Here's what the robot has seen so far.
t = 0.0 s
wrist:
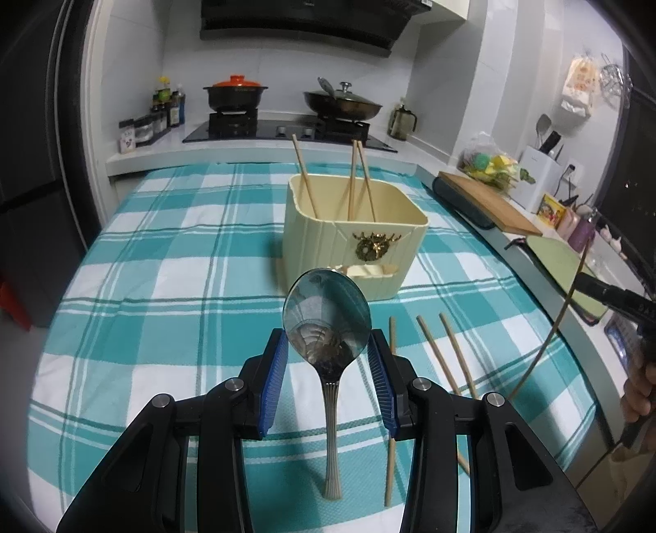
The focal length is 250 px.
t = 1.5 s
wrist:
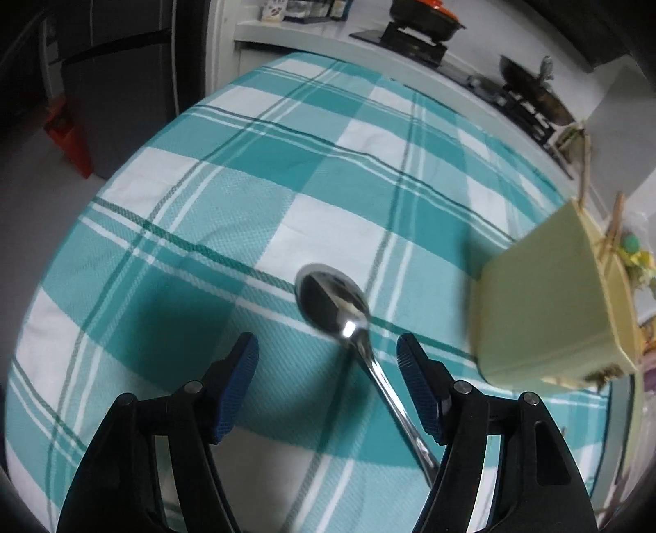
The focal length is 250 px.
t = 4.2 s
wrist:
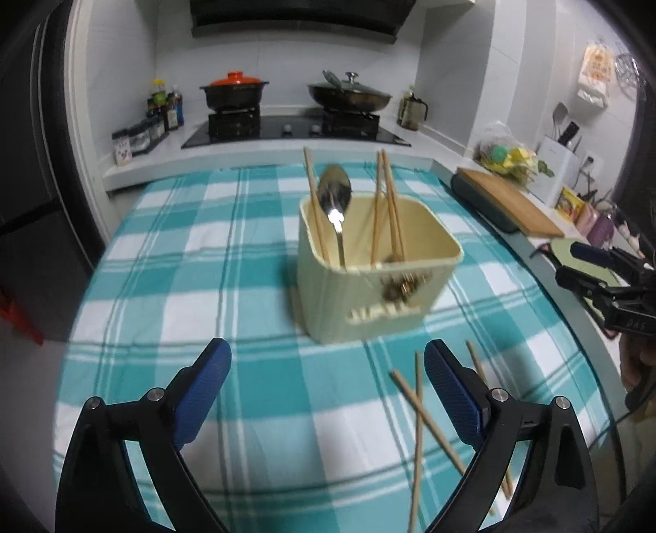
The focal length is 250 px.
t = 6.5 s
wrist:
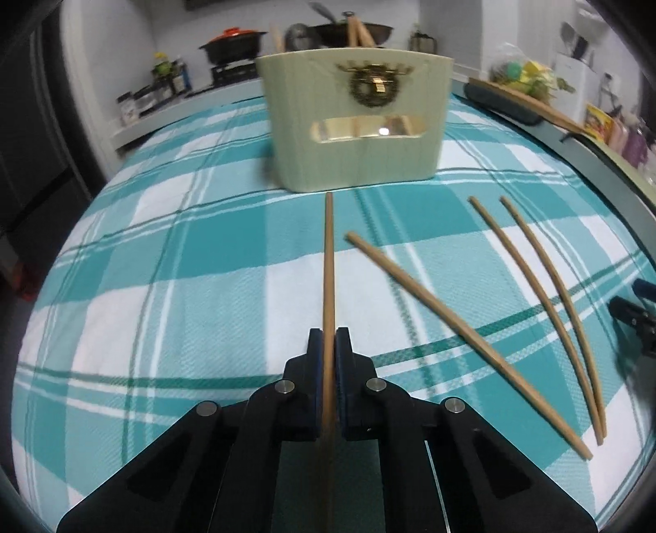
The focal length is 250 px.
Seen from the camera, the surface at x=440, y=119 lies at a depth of 6.8 in.
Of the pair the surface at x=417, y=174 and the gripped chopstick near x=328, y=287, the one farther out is the surface at x=417, y=174.
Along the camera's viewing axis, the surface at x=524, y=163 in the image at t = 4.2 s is 23.7 in out.
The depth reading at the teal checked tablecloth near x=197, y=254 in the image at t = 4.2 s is 14.5 in.
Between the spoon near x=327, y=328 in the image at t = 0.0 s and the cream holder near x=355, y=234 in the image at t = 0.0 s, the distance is 5.8 in.
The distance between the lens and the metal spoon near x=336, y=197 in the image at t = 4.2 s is 10.6 in.
